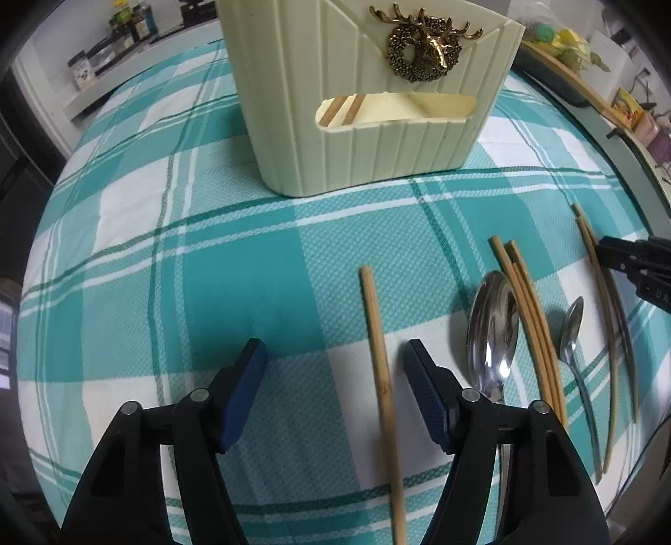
### What's the distance from my viewpoint to the large spoon at pixel (493, 330)? In centimetres, please.
9.8

### what is distance of the cream utensil holder at pixel (377, 138) to the camera
In centimetres, please.
12.3

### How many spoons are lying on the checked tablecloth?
There are two spoons on the tablecloth.

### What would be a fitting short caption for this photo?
Robot gripper over chopsticks and spoons

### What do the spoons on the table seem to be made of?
Shiny metal, likely stainless steel

### Which lies at a shorter distance from the camera: the spot at pixel (377, 360) or the surface at (379, 237)?
spot at pixel (377, 360)

